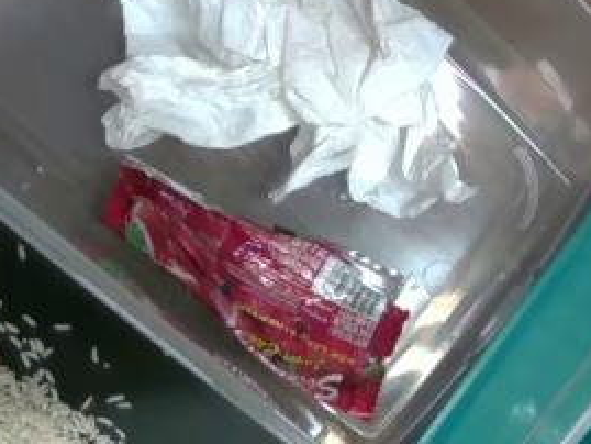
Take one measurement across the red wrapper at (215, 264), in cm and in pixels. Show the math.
Actual size ~ 13.0 cm
Opposite edges: (106, 207), (388, 355)
Apparent size = sqrt((388 - 106)**2 + (355 - 207)**2) = 318 px
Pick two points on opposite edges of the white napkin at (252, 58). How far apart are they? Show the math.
Actual size ~ 11.9 cm
Opposite edges: (128, 58), (442, 58)
Apparent size = 442 - 128 = 314 px
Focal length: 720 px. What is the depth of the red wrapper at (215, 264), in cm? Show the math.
Distance from the camera = focal length * actual size / apparent size = 720 * 13.0 / 318 = 29.4 cm
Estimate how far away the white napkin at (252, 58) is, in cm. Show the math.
Distance from the camera = focal length * actual size / apparent size = 720 * 11.9 / 314 = 27.3 cm
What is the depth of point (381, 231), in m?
0.32
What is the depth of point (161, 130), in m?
0.28
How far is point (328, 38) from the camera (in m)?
0.26
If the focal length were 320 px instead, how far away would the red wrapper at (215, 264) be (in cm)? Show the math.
Distance from the camera = focal length * actual size / apparent size = 320 * 13.0 / 318 = 13.1 cm
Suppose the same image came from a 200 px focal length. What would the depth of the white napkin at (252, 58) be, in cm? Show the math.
Distance from the camera = focal length * actual size / apparent size = 200 * 11.9 / 314 = 7.6 cm
